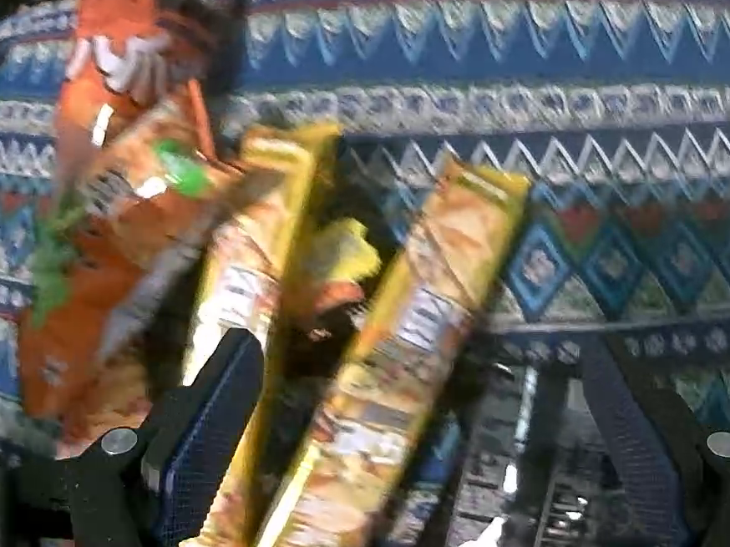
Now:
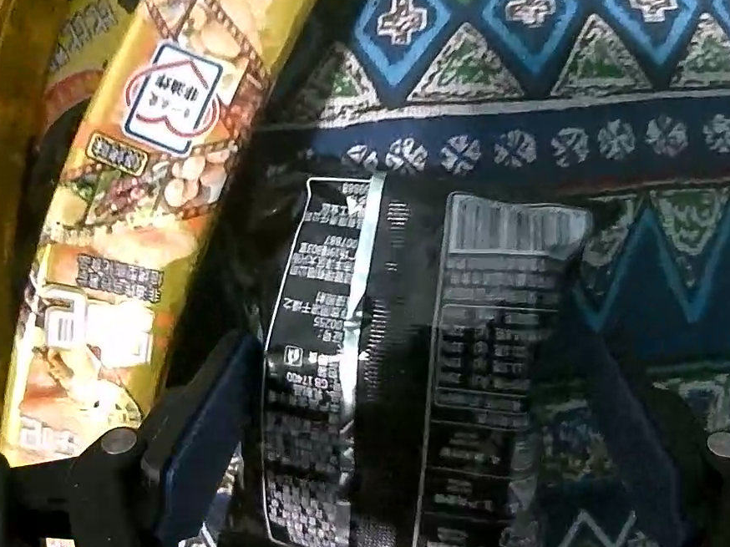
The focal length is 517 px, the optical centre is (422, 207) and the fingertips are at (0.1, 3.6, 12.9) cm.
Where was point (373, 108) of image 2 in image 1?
[521, 323]
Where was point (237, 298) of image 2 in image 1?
[445, 425]
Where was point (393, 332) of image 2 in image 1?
[535, 446]
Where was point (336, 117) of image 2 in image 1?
[499, 326]
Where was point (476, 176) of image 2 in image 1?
[577, 366]
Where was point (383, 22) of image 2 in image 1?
[527, 269]
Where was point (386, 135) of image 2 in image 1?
[528, 340]
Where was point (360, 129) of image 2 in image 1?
[513, 335]
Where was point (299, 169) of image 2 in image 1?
[481, 356]
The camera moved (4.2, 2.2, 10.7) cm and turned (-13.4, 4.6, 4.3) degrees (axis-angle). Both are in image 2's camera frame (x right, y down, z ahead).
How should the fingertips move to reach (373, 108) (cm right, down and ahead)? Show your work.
Match in image 1: (521, 323)
Lens distortion: small
Without the rotation = (521, 323) rotated by (13.4, -4.6, -4.3) degrees = (480, 194)
Shift in x = 480 - 373 = 107 px
Pixels from centre = 480 - 422 = 58 px
Depth = (focal length × move right - pixels from centre × move ahead) / shift = (517 × 4.2 - 58 × 10.7) / 107 = (2171.4 - 620.6) / 107 = 1550.8 / 107 = 14.5 cm
Right of the camera = (x - centre x) × depth / focal length = (373 - 422) × 14.5 / 517 = -1.4 cm
Down from the camera = (y - centre y) × depth / focal length = (108 - 207) × 14.5 / 517 = -2.8 cm
From the fingertips = (right, down, depth) - fingertips = (-1.4, -2.8, 14.5) - (0.1, 3.6, 12.9) = (-1.5, -6.4, 1.6) cm
Between the fingers? no
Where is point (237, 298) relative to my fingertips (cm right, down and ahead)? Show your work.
Match in image 1: (445, 425)
Lens distortion: too large to triangulate
Depth ≈ 13.5 cm
Right of the camera ≈ -5.1 cm
Down from the camera ≈ 2.5 cm
From the fingertips = (right, down, depth) - fingertips = (-5.1, 2.5, 13.5) - (0.1, 3.6, 12.9) = (-5.2, -1.1, 0.6) cm
Between the fingers? no
